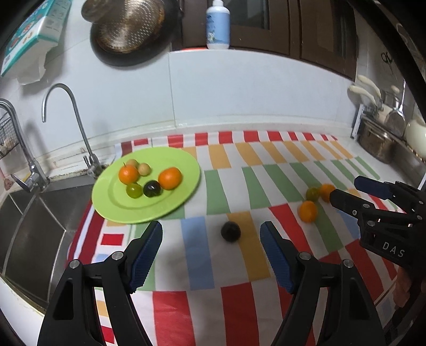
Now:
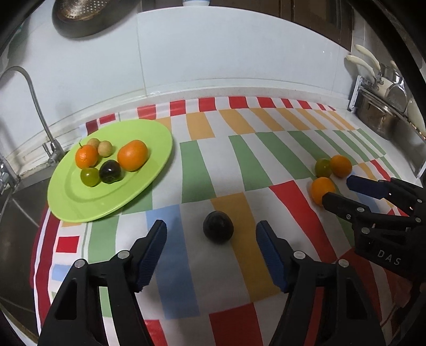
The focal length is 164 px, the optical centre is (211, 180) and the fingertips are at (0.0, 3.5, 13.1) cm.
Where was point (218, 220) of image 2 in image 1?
[231, 226]
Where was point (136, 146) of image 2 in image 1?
[174, 172]
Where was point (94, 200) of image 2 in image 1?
[137, 208]
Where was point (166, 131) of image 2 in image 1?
[194, 160]
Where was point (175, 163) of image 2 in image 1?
[200, 187]
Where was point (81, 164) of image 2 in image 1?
[124, 179]
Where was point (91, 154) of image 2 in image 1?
[133, 173]
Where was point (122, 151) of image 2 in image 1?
[162, 174]
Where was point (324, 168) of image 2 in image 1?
[312, 194]
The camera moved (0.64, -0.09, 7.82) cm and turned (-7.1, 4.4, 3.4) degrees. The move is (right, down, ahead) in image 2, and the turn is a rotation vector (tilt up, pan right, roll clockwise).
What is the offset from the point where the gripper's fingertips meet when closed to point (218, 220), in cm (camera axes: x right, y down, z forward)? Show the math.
In image 1: (231, 226)
Lens distortion: small
With the camera's turn undone = (231, 226) rotated by (7.1, -4.4, -3.4) degrees = (220, 204)
Shift in y = 204 - 220 = -16 px
Pixels from centre = 204 - 180 = 24 px
Depth = (focal length × move down - pixels from centre × move ahead) / shift = (164 × (-0.09) - 24 × 7.82) / (-16) = (-14.76 - 187.68) / (-16) = -202.44 / (-16) = 12.7 cm
Right of the camera = (x - centre x) × depth / focal length = (218 - 211) × 12.7 / 164 = 0.5 cm
Down from the camera = (y - centre y) × depth / focal length = (220 - 180) × 12.7 / 164 = 3.1 cm
Offset = (right, down, depth) - fingertips = (0.5, 3.1, 12.7) - (0.0, 3.5, 13.1) = (0.5, -0.4, -0.4) cm
Between the fingers? yes
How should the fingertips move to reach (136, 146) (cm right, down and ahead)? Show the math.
In image 1: (174, 172)
Lens distortion: too large to triangulate
Depth ≈ 18.2 cm
Right of the camera ≈ -9.1 cm
Down from the camera ≈ -4.2 cm
Offset = (right, down, depth) - fingertips = (-9.1, -4.2, 18.2) - (0.0, 3.5, 13.1) = (-9.1, -7.7, 5.1) cm
Between the fingers? no
